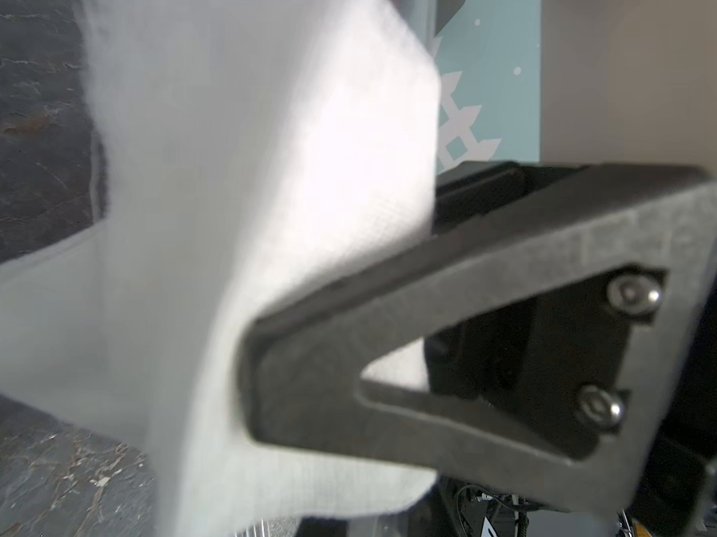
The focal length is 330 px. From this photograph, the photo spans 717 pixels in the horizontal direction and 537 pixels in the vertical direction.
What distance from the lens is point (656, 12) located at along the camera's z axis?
0.227ft

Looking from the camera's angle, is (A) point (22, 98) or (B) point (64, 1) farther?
(B) point (64, 1)

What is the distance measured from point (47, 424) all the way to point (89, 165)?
163 millimetres

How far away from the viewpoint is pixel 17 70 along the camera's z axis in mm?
241

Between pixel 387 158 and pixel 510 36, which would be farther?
pixel 510 36

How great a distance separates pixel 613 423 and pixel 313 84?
0.07m

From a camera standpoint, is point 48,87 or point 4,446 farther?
point 48,87

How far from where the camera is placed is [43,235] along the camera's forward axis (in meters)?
0.21

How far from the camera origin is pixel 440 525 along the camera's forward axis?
64 mm

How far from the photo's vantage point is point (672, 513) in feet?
0.21

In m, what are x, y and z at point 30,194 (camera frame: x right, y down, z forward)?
(-0.206, -0.044, 0.218)

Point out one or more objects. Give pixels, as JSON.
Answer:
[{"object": "white cloth", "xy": [252, 154]}]

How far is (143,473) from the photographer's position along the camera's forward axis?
7.97 inches

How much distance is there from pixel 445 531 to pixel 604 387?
0.04 m

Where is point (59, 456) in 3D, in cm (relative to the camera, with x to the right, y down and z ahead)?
(-15.6, 9.2, 18.3)

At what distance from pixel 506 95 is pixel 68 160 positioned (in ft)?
1.78

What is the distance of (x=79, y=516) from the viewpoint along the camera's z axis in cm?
18.0

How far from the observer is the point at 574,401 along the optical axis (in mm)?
66
